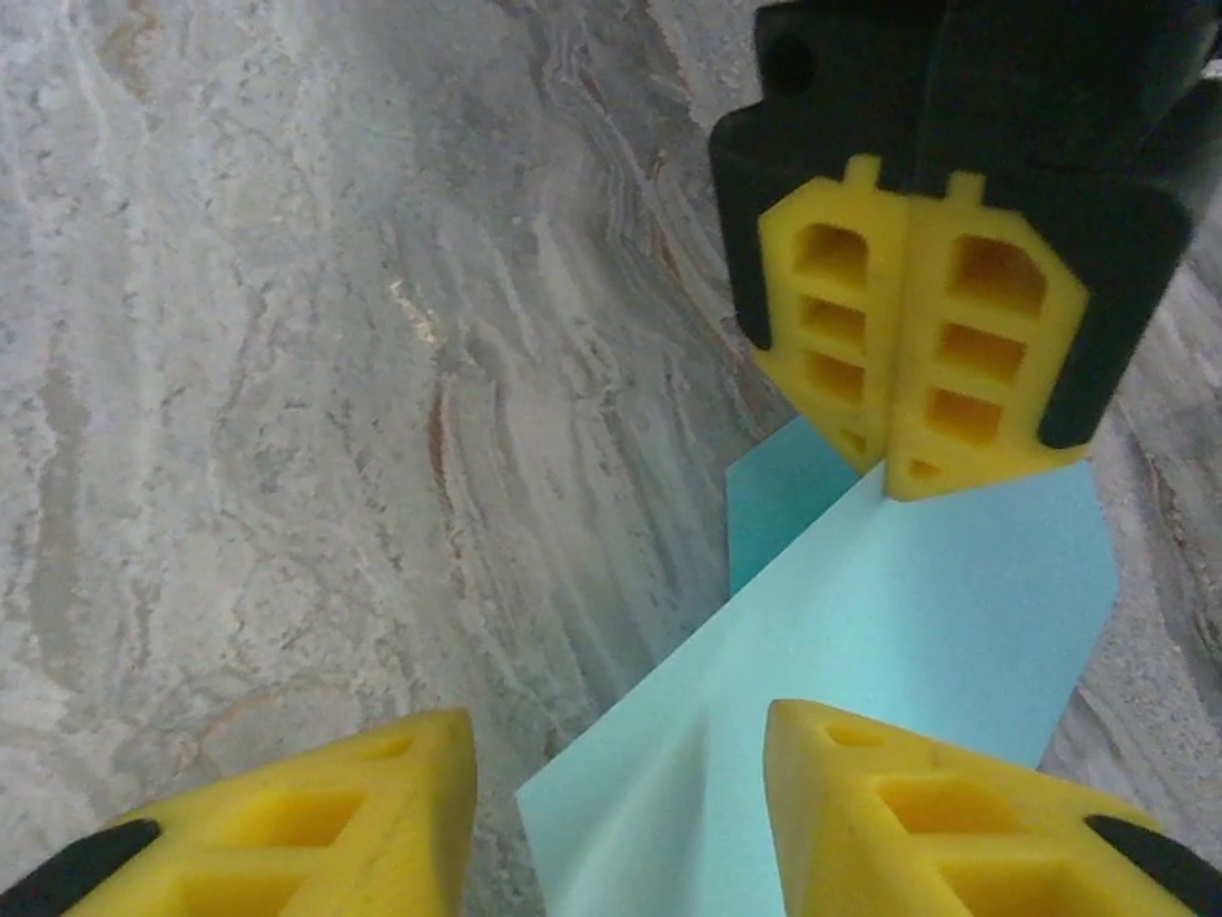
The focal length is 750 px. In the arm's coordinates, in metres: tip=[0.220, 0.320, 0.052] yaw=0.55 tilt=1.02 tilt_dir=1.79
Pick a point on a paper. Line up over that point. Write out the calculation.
Paper: at (944, 619)
Going straight down, the gripper lands at: (622, 741)
Error right in the picture ≈ 0.071 m
Error up in the picture ≈ 0.026 m
Picture right, in the arm's axes = (cos(yaw), sin(yaw)) = (cos(0.55), sin(0.55)) = (0.853, 0.523)
Picture up, in the arm's axes = (-sin(yaw), cos(yaw)) = (-0.523, 0.853)
Move = error right × picture right + error up × picture up = 0.071 × (0.853, 0.523) + 0.026 × (-0.523, 0.853) = (0.047, 0.059) m
New position = tip + move = (0.220, 0.320) + (0.047, 0.059) = (0.267, 0.379) m
Distance to move = √(0.047² + 0.059²) = 0.075 m
Lined up to begin with (within 0.02 m)? 0.075 ≥ 0.02, so no
